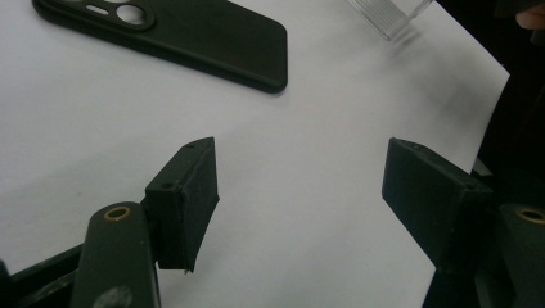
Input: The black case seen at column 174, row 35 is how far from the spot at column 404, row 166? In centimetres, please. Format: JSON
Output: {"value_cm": 16.8}
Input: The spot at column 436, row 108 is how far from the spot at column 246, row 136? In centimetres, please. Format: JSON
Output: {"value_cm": 24.0}
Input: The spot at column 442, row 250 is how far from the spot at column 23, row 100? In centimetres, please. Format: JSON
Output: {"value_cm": 19.1}
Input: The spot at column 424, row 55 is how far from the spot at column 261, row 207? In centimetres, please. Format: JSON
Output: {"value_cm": 31.9}
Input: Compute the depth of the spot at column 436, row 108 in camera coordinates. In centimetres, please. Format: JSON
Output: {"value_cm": 31.0}
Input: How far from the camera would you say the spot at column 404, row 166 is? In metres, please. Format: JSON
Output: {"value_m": 0.093}
